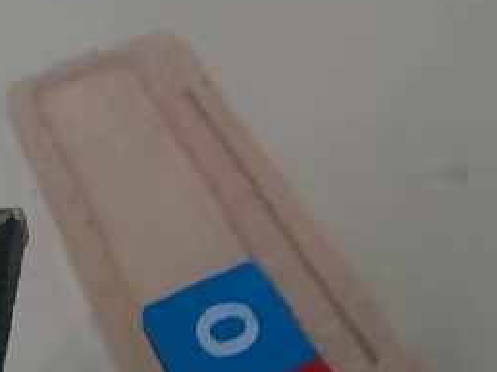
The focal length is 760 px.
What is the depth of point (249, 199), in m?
0.219
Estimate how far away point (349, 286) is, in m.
0.195
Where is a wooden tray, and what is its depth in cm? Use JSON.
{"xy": [164, 195], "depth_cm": 22.4}
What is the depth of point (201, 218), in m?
0.218
